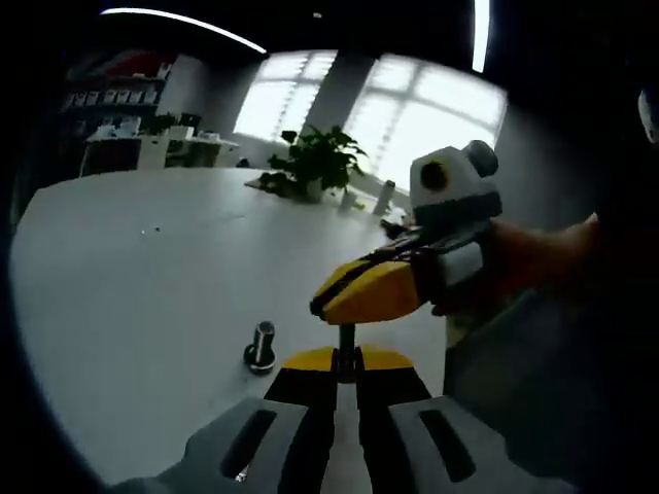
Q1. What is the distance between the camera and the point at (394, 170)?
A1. That's 7.8 ft.

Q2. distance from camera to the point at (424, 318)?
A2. Roughly 1.4 ft.

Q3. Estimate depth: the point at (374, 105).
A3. Close to 7.5 ft.

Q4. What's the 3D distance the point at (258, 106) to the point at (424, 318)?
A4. My estimate is 13.6 ft.

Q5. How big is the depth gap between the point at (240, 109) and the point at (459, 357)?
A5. The point at (240, 109) is farther by 9.5 ft.

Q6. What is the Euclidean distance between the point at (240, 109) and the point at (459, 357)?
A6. 15.4 ft or so.

